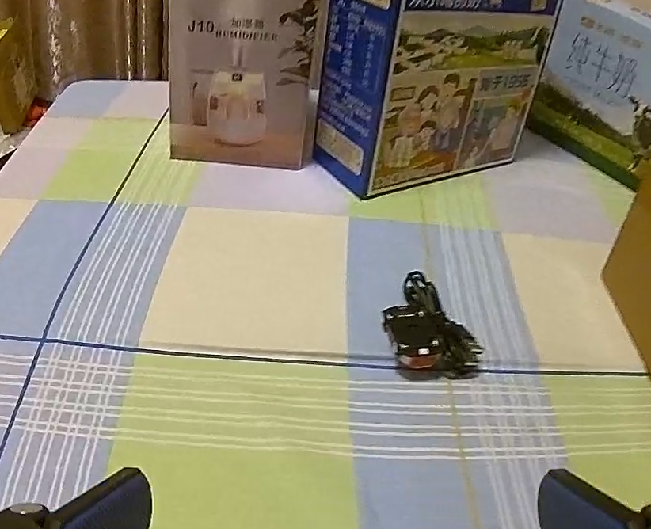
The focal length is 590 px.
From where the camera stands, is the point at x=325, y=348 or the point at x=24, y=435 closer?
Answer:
The point at x=24, y=435
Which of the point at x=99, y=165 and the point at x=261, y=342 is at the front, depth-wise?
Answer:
The point at x=261, y=342
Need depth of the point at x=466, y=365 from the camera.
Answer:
39.3cm
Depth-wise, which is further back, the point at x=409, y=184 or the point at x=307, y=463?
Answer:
The point at x=409, y=184
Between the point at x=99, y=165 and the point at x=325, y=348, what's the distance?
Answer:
31.7cm
